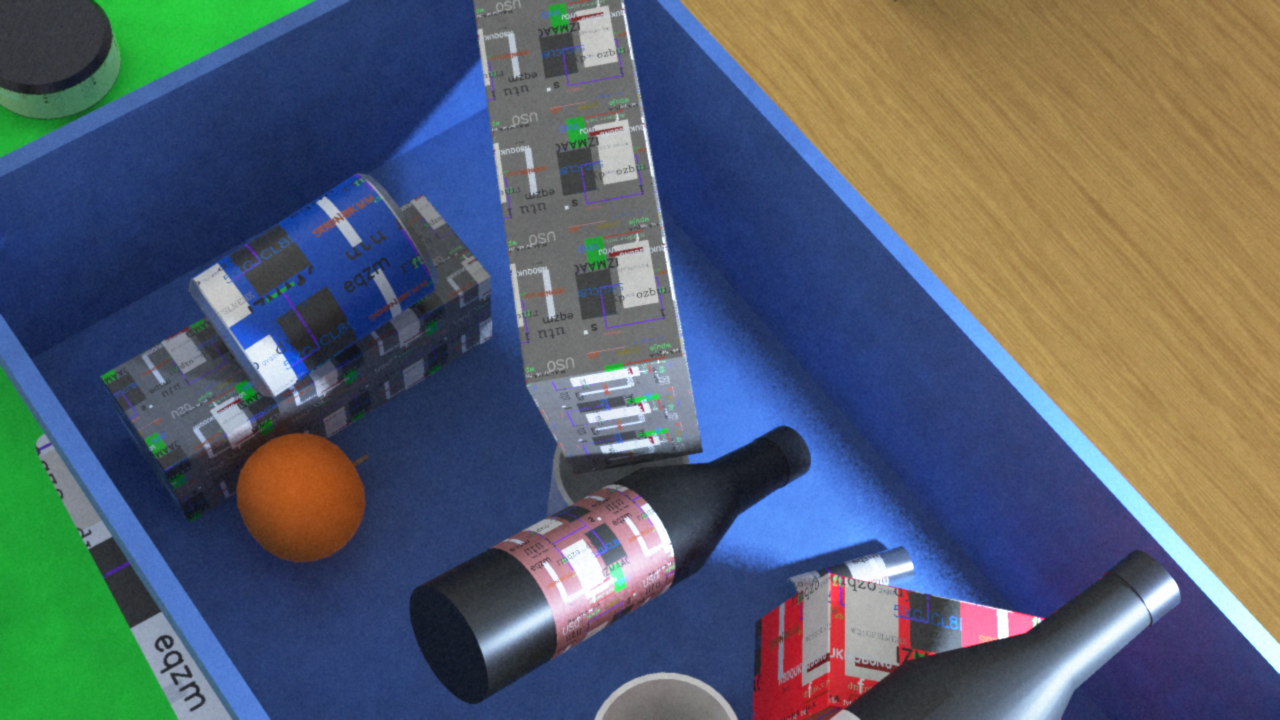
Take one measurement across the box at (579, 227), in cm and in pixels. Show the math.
Real size ≈ 7.0 cm
Endpoints: (506, 240), (660, 214)
Size in pixels = √((660 - 506)² + (240 - 214)²) = 156 px
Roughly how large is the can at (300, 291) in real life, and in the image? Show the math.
Real size ≈ 10.9 cm
Endpoints: (225, 342), (407, 221)
Size in pixels = √((407 - 225)² + (342 - 221)²) = 219 px
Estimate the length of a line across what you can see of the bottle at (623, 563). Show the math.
Real size ≈ 5.8 cm
Endpoints: (584, 498), (646, 602)
Size in pixels = √((646 - 584)² + (602 - 498)²) = 121 px
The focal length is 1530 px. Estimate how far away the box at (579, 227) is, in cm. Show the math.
Distance from the camera = focal length · real size / size in pixels = 1530 · 7.0 / 156 = 68.7 cm
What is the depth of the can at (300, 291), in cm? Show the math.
Distance from the camera = focal length · real size / size in pixels = 1530 · 10.9 / 219 = 76.2 cm
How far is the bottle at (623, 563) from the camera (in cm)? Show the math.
Distance from the camera = focal length · real size / size in pixels = 1530 · 5.8 / 121 = 73.3 cm
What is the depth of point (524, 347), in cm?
66.8
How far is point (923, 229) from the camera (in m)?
1.880
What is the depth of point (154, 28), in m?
1.014
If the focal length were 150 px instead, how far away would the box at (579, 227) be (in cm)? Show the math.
Distance from the camera = focal length · real size / size in pixels = 150 · 7.0 / 156 = 6.7 cm
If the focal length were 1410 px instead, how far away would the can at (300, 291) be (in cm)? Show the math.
Distance from the camera = focal length · real size / size in pixels = 1410 · 10.9 / 219 = 70.2 cm
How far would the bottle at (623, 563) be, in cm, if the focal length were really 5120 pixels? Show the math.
Distance from the camera = focal length · real size / size in pixels = 5120 · 5.8 / 121 = 245.4 cm
